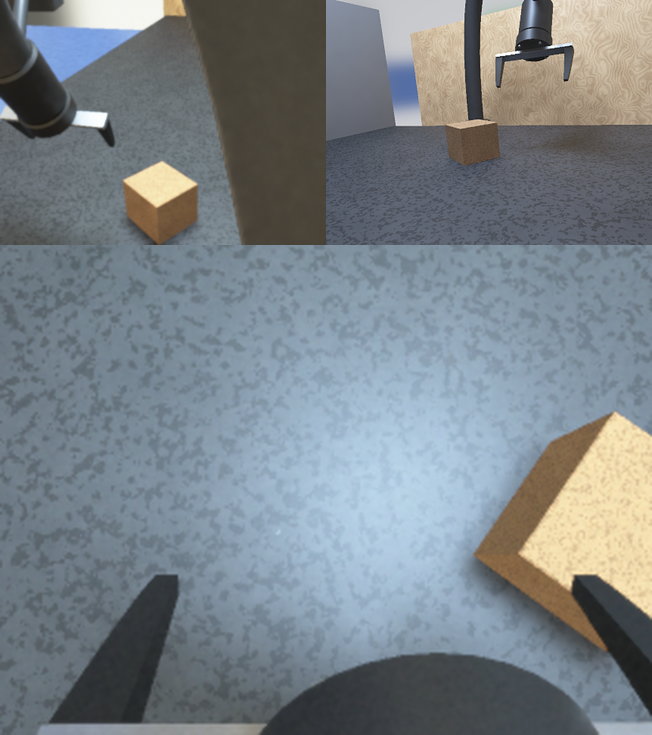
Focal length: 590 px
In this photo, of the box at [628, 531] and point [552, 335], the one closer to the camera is the box at [628, 531].
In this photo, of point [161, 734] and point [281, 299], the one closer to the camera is point [161, 734].
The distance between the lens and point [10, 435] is 11.4 inches.
